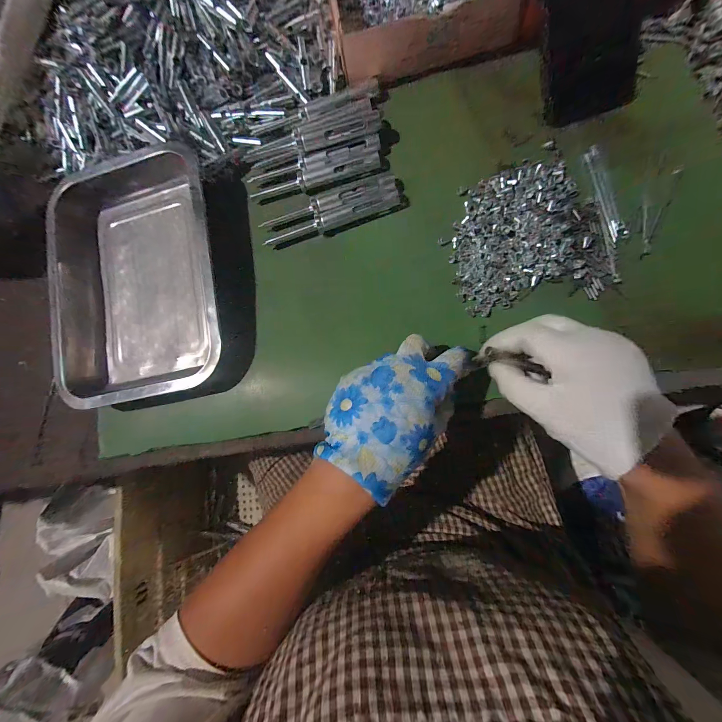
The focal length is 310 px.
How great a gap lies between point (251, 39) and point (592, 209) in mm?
389

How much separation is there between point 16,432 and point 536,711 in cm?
79.5

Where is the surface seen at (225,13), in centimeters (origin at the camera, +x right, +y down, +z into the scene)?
(-14.0, -35.8, 31.7)

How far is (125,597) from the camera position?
66.3cm

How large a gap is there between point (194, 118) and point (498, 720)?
21.50 inches

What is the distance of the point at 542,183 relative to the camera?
0.29 metres

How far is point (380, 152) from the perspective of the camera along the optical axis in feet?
1.05

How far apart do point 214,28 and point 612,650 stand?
61.3 cm

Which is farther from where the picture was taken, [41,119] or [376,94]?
[41,119]

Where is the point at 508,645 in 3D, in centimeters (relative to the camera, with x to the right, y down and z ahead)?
(8.7, 16.7, 18.0)

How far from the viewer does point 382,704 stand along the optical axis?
0.16 metres

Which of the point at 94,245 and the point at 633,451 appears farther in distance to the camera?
the point at 94,245

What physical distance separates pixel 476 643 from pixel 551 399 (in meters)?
0.16

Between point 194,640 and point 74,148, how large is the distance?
52.6cm

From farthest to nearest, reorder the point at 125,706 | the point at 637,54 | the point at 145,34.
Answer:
the point at 145,34
the point at 637,54
the point at 125,706

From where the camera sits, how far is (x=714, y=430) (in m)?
0.60

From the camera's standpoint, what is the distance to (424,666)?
179 mm

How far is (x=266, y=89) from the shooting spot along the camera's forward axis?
1.119 ft

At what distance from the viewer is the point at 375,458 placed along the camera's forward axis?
0.21m

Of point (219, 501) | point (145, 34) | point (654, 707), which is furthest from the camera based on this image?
point (219, 501)

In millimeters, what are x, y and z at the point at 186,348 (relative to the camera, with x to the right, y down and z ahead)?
(-191, -14, 336)

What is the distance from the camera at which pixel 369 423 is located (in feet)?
0.71

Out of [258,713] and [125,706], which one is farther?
[125,706]
